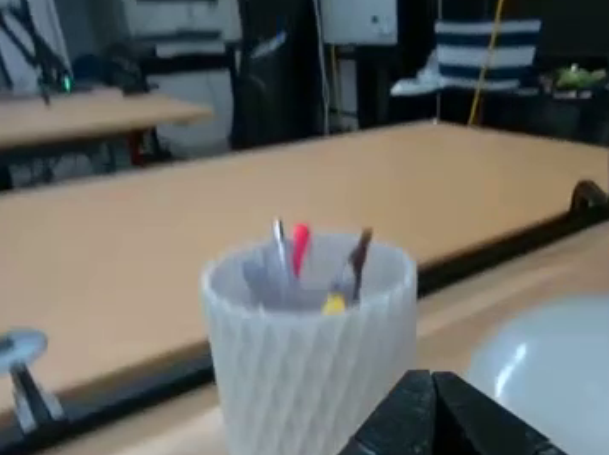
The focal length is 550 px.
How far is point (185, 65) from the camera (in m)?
3.227
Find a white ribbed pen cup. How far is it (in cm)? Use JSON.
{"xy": [311, 365], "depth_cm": 26.6}
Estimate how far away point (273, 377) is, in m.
0.270
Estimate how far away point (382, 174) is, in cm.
101.7
